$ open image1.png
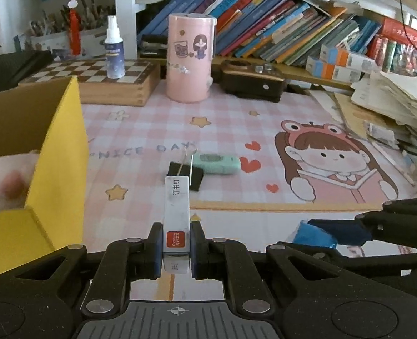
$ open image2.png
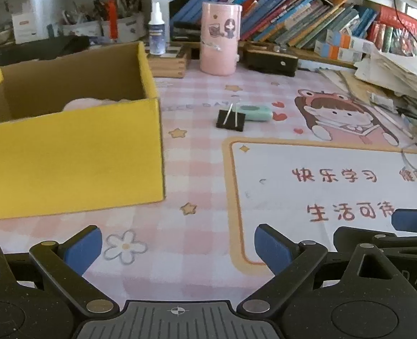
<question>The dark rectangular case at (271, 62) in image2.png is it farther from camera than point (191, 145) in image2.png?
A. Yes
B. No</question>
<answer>A</answer>
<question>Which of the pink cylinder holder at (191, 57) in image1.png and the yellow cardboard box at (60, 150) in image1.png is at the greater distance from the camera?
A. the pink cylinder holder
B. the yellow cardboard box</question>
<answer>A</answer>
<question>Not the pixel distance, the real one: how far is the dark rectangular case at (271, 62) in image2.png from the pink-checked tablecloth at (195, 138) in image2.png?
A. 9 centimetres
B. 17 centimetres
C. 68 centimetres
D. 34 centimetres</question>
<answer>D</answer>
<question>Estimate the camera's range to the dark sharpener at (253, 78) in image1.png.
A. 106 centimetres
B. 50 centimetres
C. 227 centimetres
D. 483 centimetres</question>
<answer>B</answer>
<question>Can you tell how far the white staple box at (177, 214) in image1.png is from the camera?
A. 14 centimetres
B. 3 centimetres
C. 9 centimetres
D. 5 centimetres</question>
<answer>A</answer>
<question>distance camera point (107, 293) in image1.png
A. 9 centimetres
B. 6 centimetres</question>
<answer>B</answer>
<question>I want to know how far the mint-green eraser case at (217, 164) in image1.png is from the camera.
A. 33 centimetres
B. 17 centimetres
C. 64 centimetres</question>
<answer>A</answer>
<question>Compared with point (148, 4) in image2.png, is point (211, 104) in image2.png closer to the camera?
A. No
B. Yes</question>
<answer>B</answer>
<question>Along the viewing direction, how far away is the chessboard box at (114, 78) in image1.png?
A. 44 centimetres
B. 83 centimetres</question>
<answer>A</answer>
